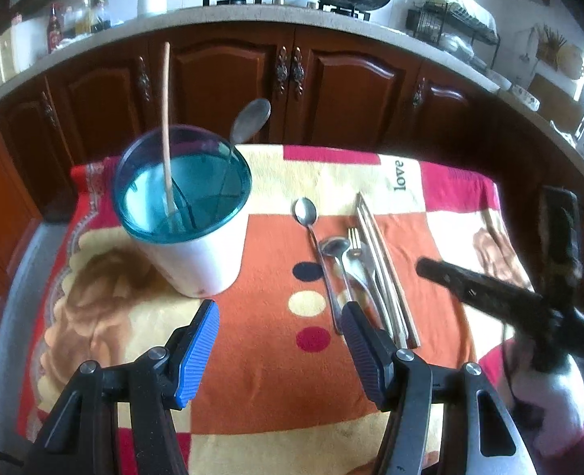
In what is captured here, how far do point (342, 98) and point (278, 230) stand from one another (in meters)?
0.560

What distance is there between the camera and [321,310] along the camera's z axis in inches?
10.23

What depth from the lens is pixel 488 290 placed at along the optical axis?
0.400 feet

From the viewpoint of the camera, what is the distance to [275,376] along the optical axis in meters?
0.209

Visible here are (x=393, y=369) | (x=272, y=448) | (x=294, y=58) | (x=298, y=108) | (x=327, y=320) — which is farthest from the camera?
(x=298, y=108)

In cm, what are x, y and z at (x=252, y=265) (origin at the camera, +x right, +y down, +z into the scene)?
(-4.6, 3.3, 28.7)

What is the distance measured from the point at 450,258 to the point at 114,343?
466mm

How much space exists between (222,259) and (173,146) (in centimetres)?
12.2

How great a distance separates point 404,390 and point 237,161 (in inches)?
8.20

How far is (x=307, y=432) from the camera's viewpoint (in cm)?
17.5

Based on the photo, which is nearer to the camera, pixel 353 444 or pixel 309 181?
pixel 353 444

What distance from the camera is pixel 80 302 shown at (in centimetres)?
21.6

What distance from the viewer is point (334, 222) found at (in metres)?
0.347

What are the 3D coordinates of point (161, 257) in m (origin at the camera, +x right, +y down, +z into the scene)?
(-0.102, 0.015, 0.175)

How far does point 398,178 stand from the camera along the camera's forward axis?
0.383m

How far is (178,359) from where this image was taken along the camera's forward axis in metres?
0.069

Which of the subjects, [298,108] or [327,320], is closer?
[327,320]

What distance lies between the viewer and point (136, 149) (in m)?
0.186

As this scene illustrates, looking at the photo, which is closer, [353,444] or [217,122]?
[353,444]

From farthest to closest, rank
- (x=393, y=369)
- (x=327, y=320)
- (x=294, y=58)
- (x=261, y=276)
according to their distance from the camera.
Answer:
(x=294, y=58) > (x=261, y=276) > (x=327, y=320) > (x=393, y=369)

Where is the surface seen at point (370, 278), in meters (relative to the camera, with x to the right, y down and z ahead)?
(0.095, 0.049, 0.287)

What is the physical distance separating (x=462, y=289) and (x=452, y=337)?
159 mm

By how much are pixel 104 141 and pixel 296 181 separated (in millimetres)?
737
